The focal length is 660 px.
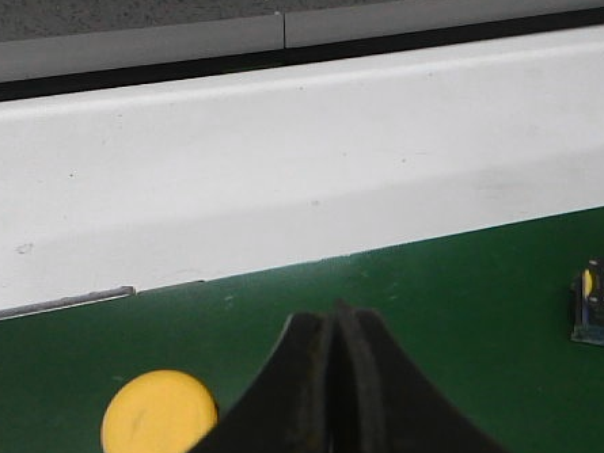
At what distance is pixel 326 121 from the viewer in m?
0.46

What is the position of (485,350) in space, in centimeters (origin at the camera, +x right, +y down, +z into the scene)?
(8.6, 5.8, 31.3)

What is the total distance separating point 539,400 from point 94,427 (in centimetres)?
19.9

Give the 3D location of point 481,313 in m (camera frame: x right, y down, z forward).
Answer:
(0.087, 0.042, 0.321)

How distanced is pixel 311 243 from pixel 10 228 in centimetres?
18.5

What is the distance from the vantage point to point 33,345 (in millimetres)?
317

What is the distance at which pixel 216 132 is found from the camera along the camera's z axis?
45.3cm

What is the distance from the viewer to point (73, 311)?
323 millimetres

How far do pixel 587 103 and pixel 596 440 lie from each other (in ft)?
0.84

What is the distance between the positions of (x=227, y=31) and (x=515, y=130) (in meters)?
0.21

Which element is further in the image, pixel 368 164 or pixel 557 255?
pixel 368 164

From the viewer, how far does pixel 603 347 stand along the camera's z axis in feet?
1.02

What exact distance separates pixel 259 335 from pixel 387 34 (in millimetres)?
264

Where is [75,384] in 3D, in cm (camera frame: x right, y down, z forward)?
(-10.2, 7.1, 30.9)

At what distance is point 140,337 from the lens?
0.32m

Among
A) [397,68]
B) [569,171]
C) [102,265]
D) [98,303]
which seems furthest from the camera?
[397,68]

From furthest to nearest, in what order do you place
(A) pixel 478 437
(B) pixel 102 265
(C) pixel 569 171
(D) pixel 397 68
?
(D) pixel 397 68
(C) pixel 569 171
(B) pixel 102 265
(A) pixel 478 437

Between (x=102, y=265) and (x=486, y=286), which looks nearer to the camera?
(x=486, y=286)

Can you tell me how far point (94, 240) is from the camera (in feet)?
1.36

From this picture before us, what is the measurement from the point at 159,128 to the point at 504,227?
0.24m

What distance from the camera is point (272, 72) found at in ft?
1.56

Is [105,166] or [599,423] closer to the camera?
[599,423]

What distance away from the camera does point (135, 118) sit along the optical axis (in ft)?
1.50
